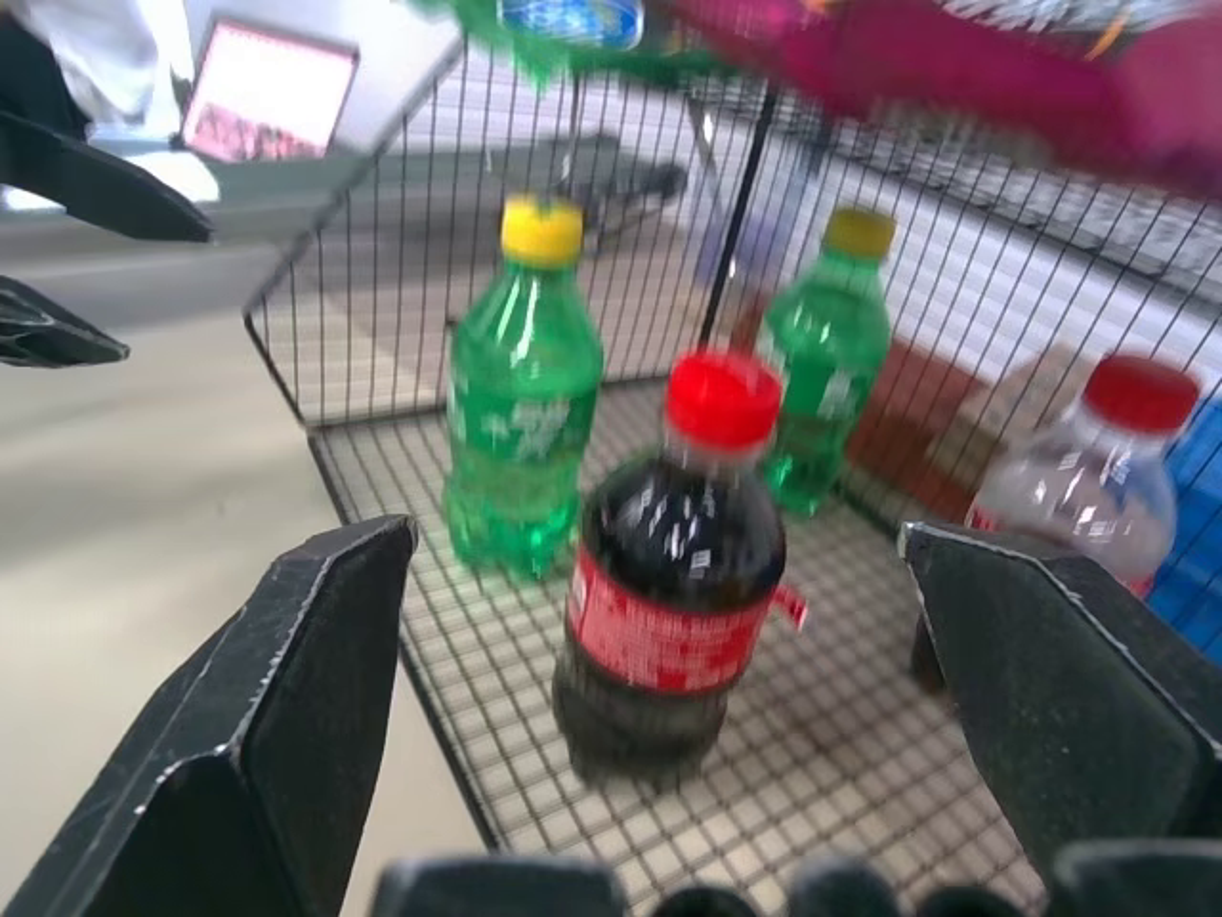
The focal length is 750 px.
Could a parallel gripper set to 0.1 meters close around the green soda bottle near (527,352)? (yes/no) yes
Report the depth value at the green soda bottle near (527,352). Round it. Looks like 28 centimeters.
